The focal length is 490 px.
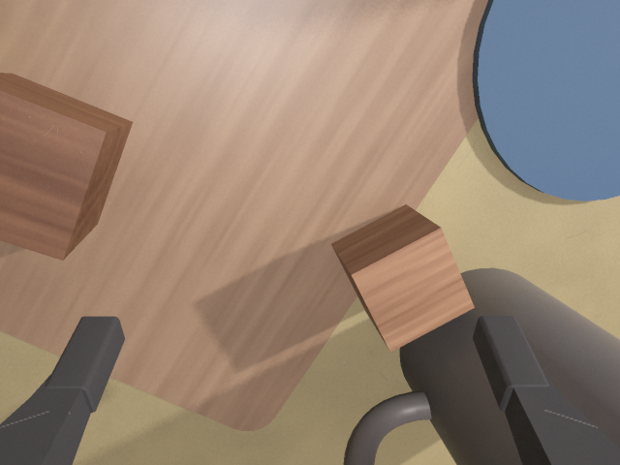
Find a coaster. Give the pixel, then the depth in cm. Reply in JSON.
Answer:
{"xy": [552, 93], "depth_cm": 17.3}

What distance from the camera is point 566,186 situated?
18.5 centimetres

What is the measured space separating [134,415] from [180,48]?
13.5 cm

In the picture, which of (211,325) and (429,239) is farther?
(211,325)

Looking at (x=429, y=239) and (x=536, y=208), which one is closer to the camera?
(x=429, y=239)

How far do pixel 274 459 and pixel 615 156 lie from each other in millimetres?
180

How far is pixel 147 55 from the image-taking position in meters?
0.153

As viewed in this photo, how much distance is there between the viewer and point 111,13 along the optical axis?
0.148 m

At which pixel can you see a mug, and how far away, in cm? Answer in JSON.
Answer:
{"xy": [466, 385], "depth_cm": 14.9}

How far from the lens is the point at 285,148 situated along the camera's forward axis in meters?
0.168

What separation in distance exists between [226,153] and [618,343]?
133 mm

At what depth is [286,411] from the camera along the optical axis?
0.651 feet

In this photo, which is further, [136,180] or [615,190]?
[615,190]

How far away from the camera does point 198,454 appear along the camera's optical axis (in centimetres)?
19.8

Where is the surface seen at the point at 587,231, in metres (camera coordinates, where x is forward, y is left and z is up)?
(0.197, -0.112, 0.001)

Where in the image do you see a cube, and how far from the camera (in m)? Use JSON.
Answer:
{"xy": [404, 275], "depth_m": 0.154}

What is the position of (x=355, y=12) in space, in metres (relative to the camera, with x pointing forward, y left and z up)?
(0.159, -0.015, 0.072)

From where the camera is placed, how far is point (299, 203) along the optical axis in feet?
0.572

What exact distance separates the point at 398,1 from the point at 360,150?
50 mm

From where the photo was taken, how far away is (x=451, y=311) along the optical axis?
0.526ft
